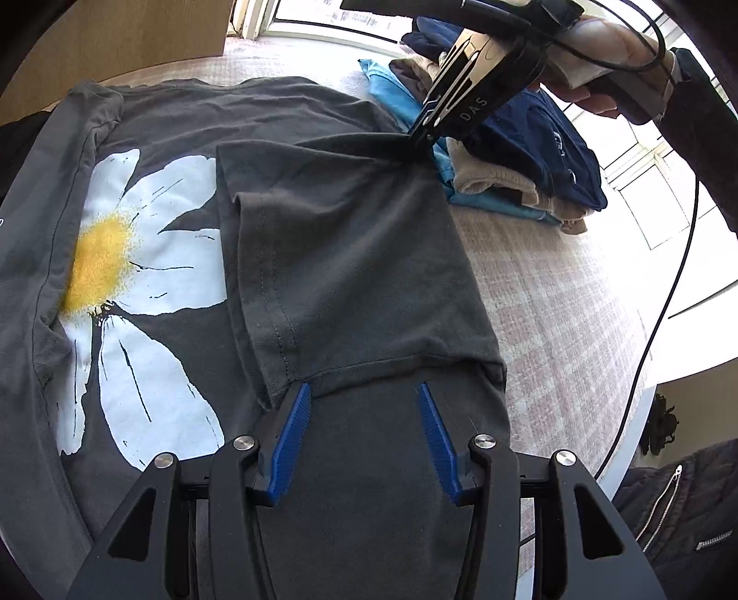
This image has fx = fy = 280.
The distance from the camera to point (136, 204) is 12 centimeters.
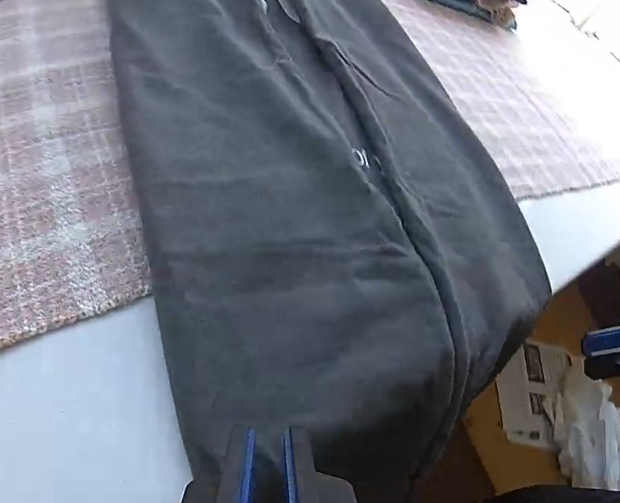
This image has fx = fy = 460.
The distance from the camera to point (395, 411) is 17 centimeters.
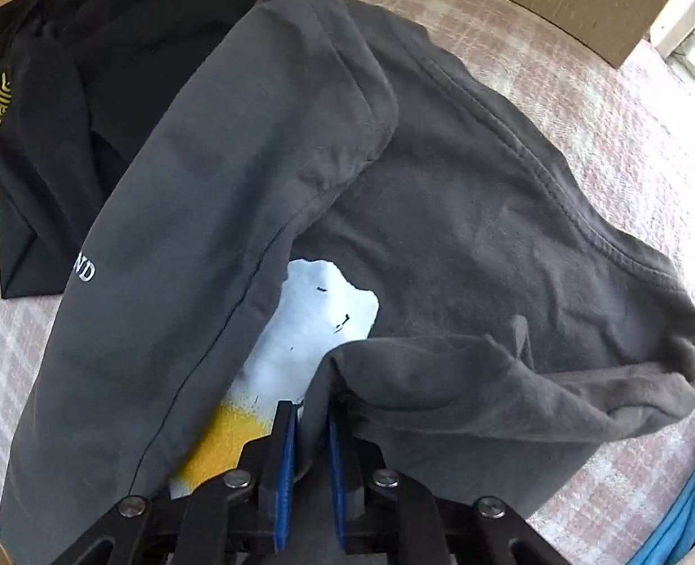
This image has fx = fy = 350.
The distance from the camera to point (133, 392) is 10 centimeters.
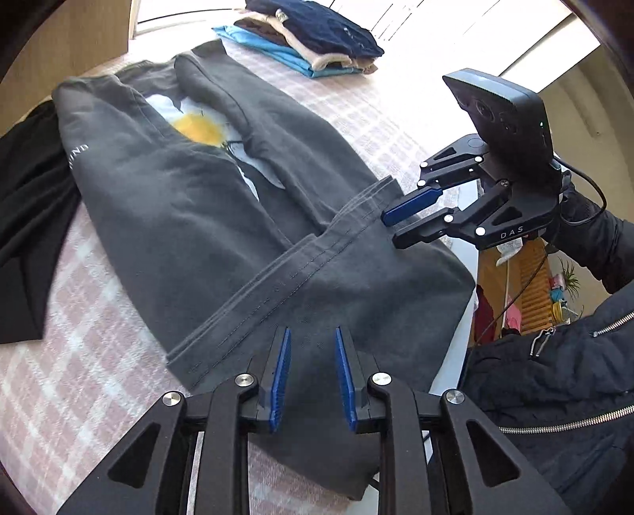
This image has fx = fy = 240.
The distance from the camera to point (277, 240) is 18 centimeters.
